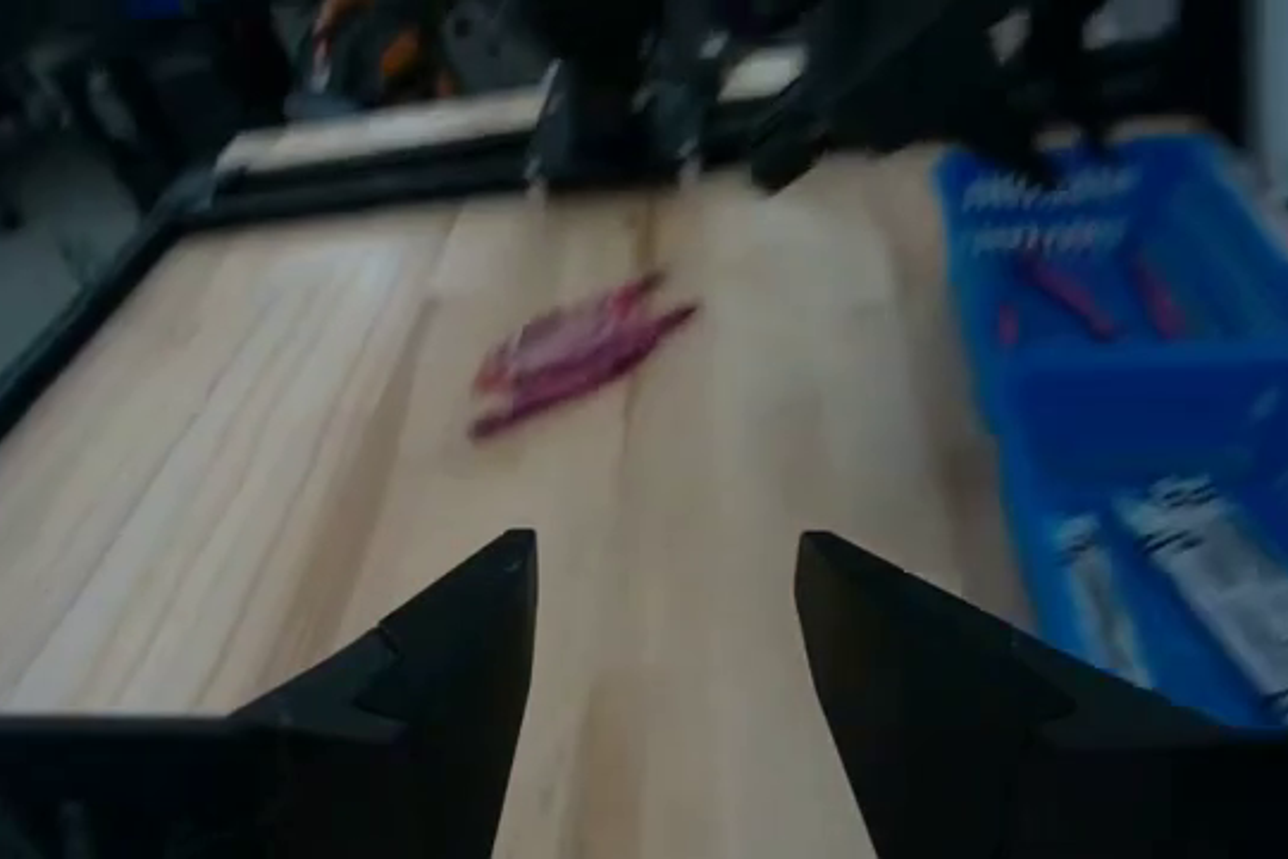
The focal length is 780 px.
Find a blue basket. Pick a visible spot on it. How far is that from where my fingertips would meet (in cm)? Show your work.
Where the fingertips would meet: pixel (675, 571), depth ≈ 11.0 cm
Blue basket: pixel (1148, 235), depth ≈ 37.1 cm
Forward = object depth - fingertip depth = 37.1 - 11.0 = 26.1 cm
Right of the fingertips ≈ 25.5 cm
Down from the fingertips ≈ -11.7 cm
Distance = √(forward² + right² + down²) = √(26.1² + 25.5² + (-11.7)²) = 38.3 cm
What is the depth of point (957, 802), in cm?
6.8
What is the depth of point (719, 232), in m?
0.476
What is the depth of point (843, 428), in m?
0.344
